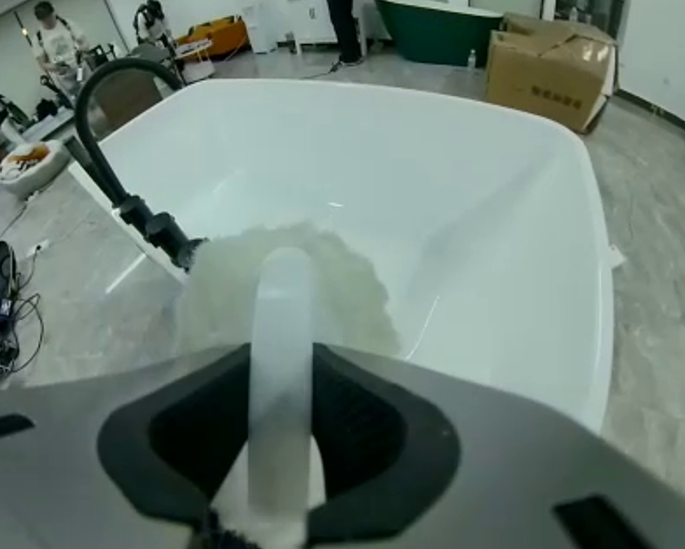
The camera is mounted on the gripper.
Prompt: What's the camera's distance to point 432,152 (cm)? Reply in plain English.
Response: From the lens, point 432,152 is about 69.0 centimetres away.

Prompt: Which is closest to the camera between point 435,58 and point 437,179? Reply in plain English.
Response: Between point 435,58 and point 437,179, the lens is nearest to point 437,179.

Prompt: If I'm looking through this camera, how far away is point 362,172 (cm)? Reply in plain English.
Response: The camera is separated from point 362,172 by 83.7 centimetres.

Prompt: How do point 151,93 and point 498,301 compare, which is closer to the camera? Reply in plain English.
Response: Of point 498,301 and point 151,93, the one nearer the lens is point 498,301.

